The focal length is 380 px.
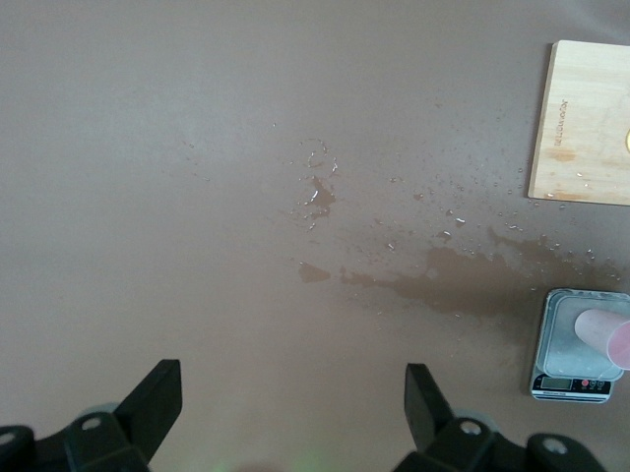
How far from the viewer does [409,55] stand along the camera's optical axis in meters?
0.583

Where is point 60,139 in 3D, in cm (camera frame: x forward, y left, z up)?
(58.6, 39.9, 15.7)

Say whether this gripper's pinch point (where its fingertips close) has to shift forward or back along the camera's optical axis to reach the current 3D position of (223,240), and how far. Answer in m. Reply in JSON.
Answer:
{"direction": "forward", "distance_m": 0.458}

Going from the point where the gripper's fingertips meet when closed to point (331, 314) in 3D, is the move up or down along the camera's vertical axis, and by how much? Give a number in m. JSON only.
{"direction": "down", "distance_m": 0.063}

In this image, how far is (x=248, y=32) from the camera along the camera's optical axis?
1.870 ft

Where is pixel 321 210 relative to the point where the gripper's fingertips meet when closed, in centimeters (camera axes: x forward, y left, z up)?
(45.4, -1.6, 11.0)

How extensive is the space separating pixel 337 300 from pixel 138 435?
53.7 cm

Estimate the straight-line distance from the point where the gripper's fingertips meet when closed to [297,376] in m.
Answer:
0.532

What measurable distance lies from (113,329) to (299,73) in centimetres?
52.0

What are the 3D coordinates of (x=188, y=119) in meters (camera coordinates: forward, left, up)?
(0.588, 0.200, 0.187)

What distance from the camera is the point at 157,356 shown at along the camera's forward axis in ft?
2.137

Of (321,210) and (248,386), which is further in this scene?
(248,386)

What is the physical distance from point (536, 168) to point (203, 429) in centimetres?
72.0

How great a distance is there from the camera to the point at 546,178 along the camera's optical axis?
1.995 ft

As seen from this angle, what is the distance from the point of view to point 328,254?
0.631 metres

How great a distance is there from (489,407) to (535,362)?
0.118m

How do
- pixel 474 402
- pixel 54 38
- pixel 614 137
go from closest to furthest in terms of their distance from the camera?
pixel 54 38 → pixel 614 137 → pixel 474 402

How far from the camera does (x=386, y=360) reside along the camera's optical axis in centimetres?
66.6

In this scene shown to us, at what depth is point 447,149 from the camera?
0.608 m

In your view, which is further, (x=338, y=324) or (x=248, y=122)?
(x=338, y=324)

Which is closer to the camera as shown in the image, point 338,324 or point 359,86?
point 359,86

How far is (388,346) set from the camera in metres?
0.662

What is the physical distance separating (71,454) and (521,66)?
2.309ft

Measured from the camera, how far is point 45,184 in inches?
23.49

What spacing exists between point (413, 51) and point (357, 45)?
87 millimetres

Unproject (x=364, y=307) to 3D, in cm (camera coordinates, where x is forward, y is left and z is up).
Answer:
(64.8, -7.9, -11.4)

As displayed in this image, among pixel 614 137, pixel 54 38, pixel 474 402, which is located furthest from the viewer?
pixel 474 402
